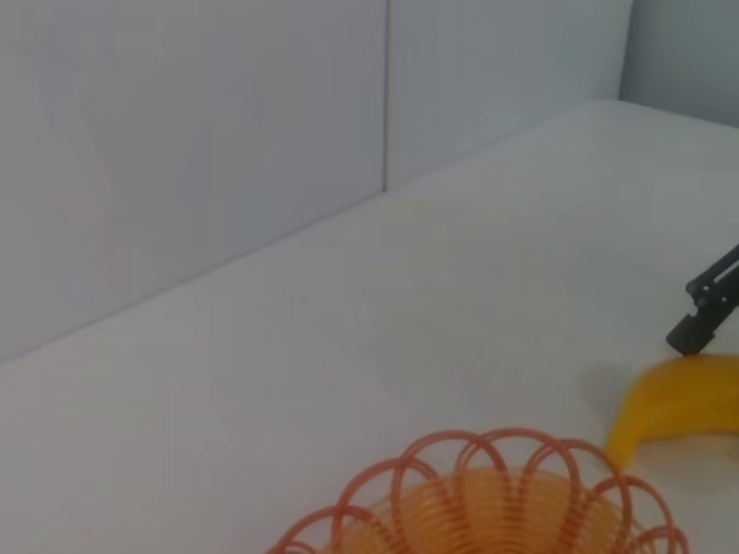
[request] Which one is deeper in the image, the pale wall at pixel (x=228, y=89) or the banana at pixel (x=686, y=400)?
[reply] I'd go with the pale wall.
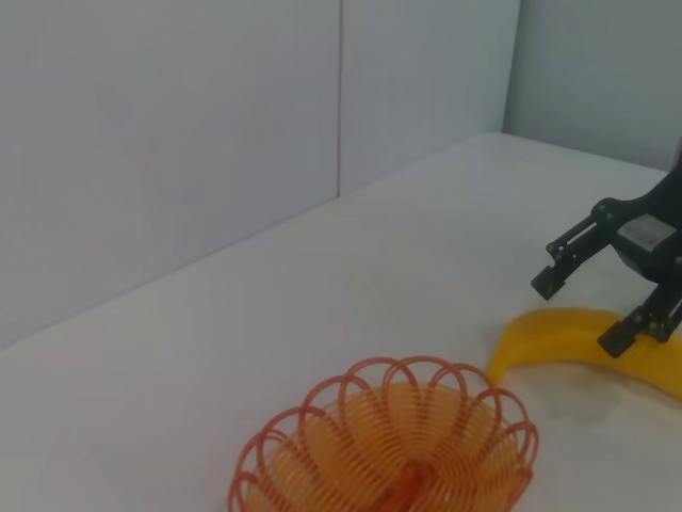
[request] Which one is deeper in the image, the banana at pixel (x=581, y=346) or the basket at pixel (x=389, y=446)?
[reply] I'd go with the banana.
